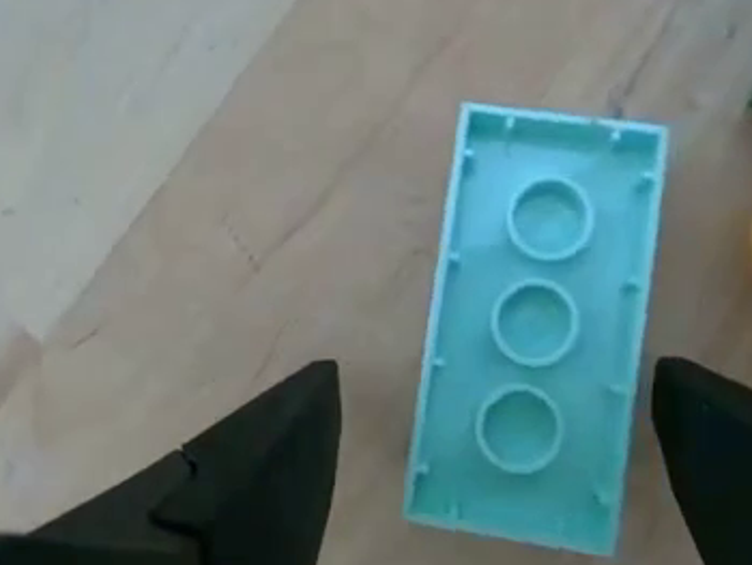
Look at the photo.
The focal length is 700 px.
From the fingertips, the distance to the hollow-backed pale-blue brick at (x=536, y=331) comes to 1.1 cm.
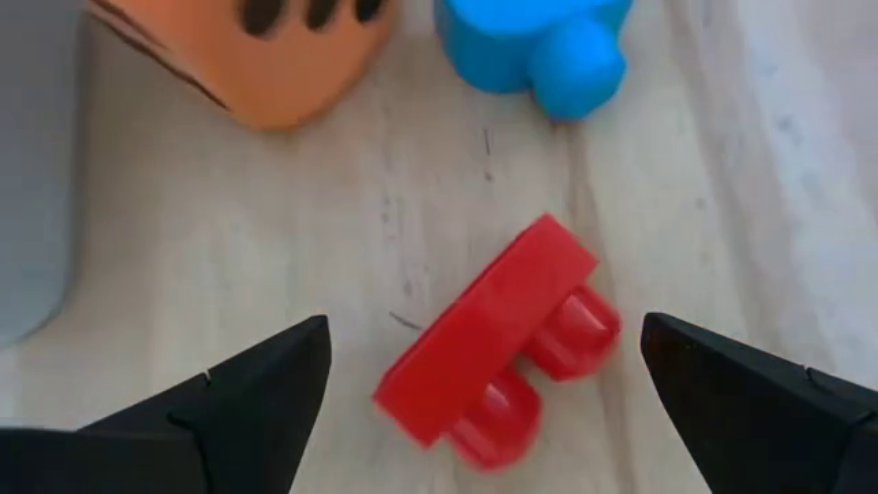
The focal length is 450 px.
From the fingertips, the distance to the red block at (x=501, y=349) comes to 0.8 cm.
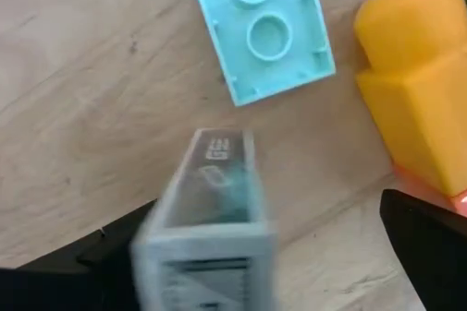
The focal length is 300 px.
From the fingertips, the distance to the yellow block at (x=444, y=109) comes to 6.1 cm.
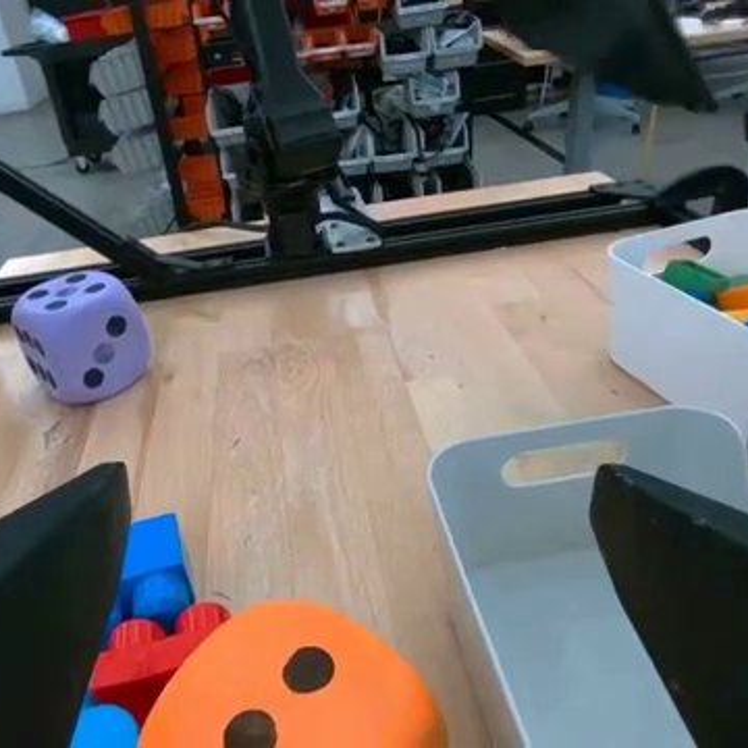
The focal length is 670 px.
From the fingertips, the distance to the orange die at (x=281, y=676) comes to 13.5 cm.
